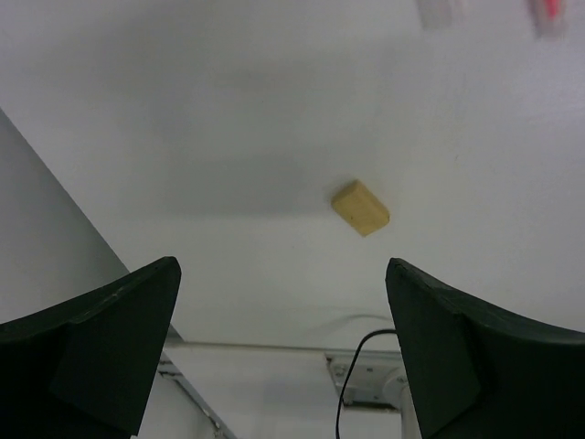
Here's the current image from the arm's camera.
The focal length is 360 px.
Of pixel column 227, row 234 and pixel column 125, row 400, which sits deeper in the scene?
pixel column 227, row 234
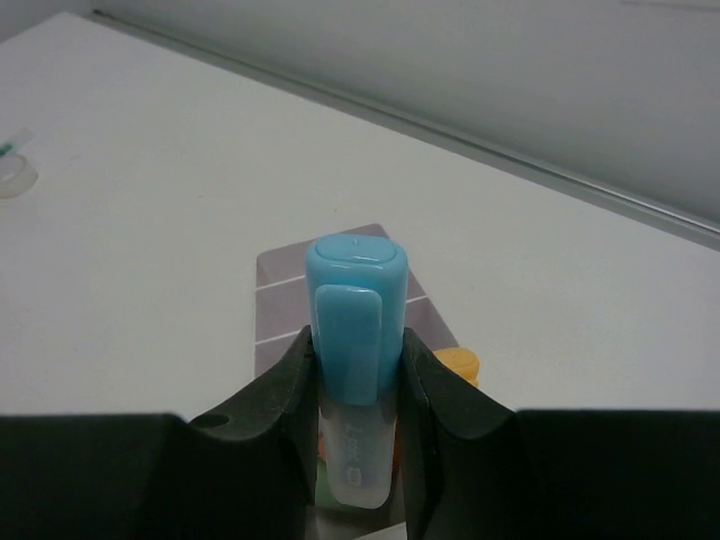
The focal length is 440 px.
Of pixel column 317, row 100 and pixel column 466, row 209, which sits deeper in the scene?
pixel column 317, row 100
